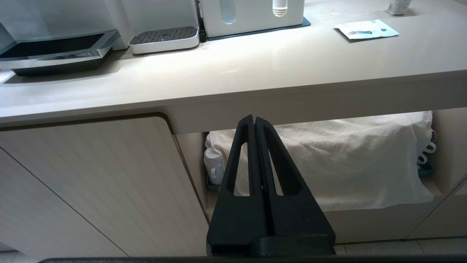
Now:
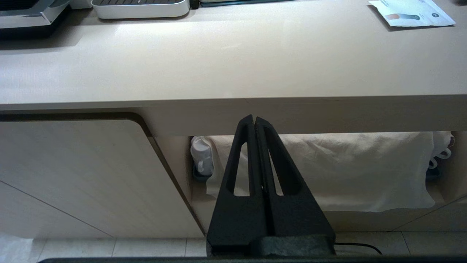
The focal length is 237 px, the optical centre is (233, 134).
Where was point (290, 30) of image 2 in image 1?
[275, 48]
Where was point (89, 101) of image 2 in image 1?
[131, 103]
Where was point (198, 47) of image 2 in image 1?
[207, 65]
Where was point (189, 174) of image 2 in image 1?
[203, 184]
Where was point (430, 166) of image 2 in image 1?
[421, 161]
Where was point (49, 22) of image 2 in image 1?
[101, 56]
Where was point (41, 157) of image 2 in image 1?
[86, 160]
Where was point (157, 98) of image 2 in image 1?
[179, 97]
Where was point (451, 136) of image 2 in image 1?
[431, 130]
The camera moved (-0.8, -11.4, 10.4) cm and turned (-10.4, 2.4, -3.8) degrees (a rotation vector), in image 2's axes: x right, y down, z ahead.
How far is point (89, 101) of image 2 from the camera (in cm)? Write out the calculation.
Same point in image 1: (131, 103)
Lens distortion: small
With the camera's turn undone = (131, 103) rotated by (10.4, -2.4, 3.8) degrees = (118, 49)
Parallax in y = 49 - 101 = -52 px
Pixels from centre = 49 - 134 = -85 px
Depth = (focal length · move down - pixels from centre · move ahead) / parallax = (237 · (-11.4) - (-85) · 10.4) / (-52) = (-2701.8 - (-884)) / (-52) = -1817.8 / (-52) = 35.0 cm
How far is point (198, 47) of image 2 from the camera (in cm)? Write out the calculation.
Same point in image 1: (207, 65)
Lens distortion: small
With the camera's turn undone = (207, 65) rotated by (10.4, -2.4, 3.8) degrees = (201, 13)
Parallax in y = 13 - 47 = -34 px
Pixels from centre = 13 - 134 = -121 px
Depth = (focal length · move down - pixels from centre · move ahead) / parallax = (237 · (-11.4) - (-121) · 10.4) / (-34) = (-2701.8 - (-1258.4)) / (-34) = -1443.4 / (-34) = 42.5 cm
